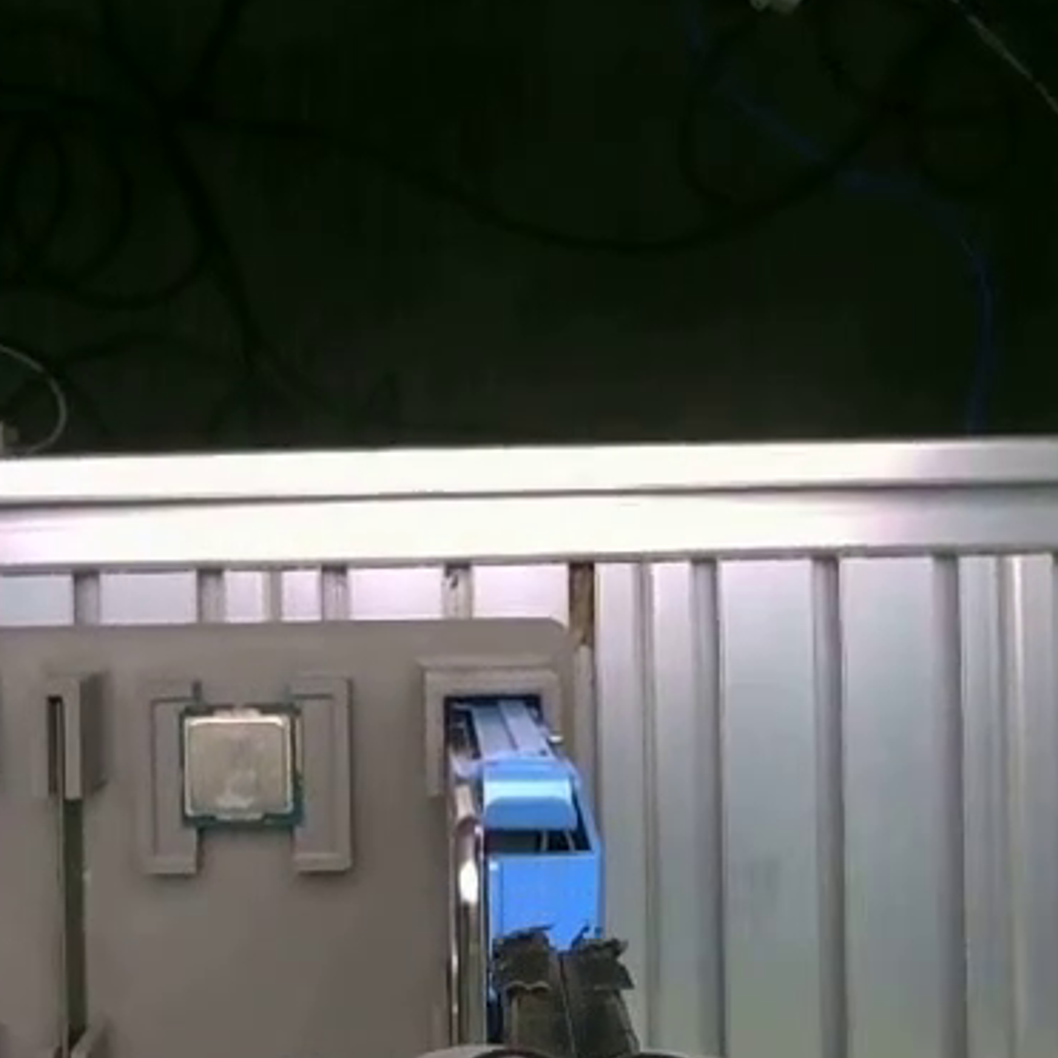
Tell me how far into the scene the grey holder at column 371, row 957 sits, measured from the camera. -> About 35.3 cm.
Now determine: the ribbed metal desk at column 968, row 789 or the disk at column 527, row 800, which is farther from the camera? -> The ribbed metal desk, it's more distant.
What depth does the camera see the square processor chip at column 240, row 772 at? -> Maybe 34.1 cm.
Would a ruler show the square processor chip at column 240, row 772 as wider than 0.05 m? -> no
